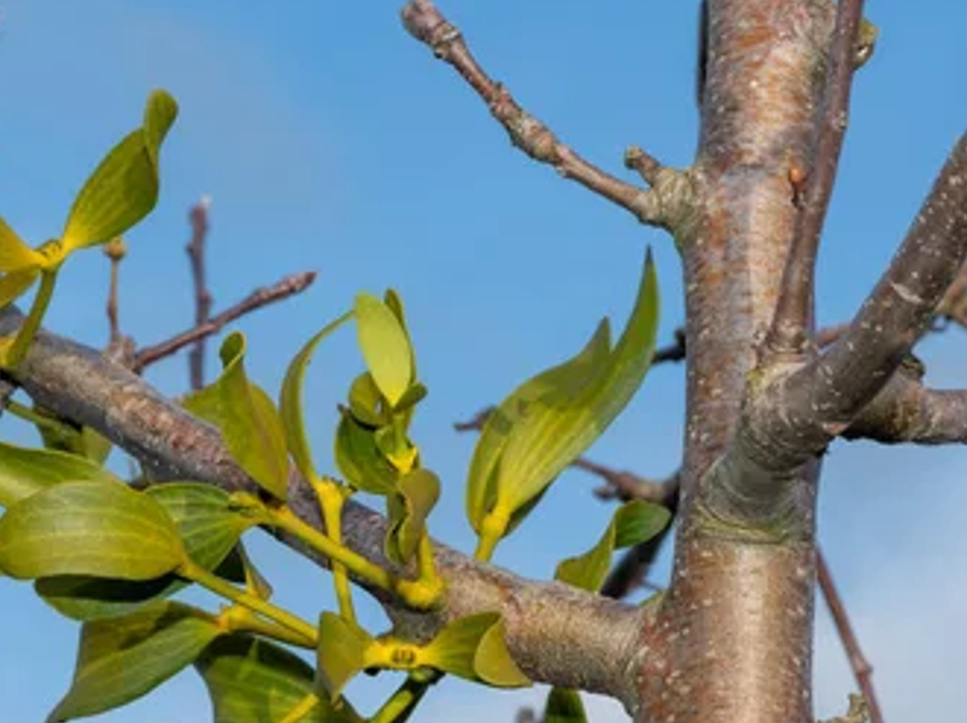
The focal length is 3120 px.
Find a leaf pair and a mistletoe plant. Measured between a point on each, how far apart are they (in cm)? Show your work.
Leaf pair: pixel (558, 420), depth ≈ 51.6 cm
Mistletoe plant: pixel (183, 534), depth ≈ 50.7 cm
Offset across the image ≈ 6.5 cm
Depth offset = 51.6 - 50.7 = 0.9 cm
Distance = √(offset across the image² + depth offset²) = √(6.5² + 0.9²) = 6.6 cm
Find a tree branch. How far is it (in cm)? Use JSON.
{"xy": [514, 112], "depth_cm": 56.6}
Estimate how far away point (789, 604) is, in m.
0.480
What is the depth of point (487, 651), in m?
0.487
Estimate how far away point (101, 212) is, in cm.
51.5
